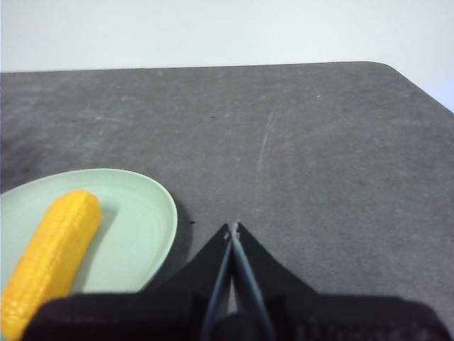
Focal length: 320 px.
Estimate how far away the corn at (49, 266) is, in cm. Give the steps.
Real size: about 4.0 cm
Endpoints: (24, 252), (73, 279)
Size in pixels = sqrt((73 - 24)^2 + (279 - 252)^2) = 56 px
Depth = focal length * real size / size in pixels = 320 * 4.0 / 56 = 22.9 cm
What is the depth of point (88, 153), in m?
0.430
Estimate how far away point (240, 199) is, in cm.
33.9
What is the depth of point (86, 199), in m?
0.284
